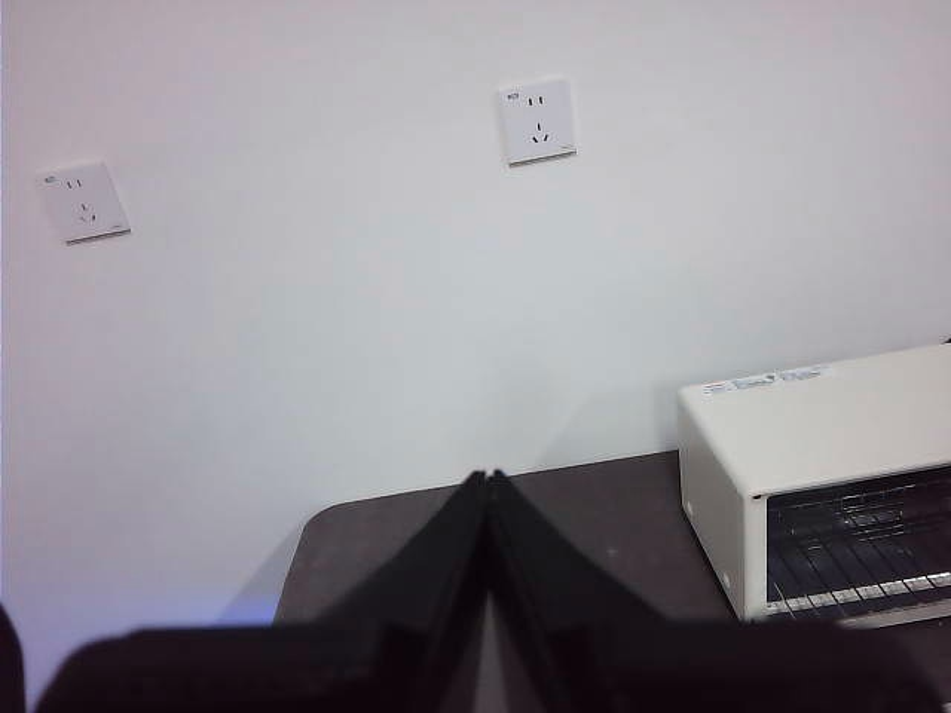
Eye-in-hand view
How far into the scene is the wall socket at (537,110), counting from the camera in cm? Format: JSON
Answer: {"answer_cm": 82.2}
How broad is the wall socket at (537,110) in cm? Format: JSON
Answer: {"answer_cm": 8.7}
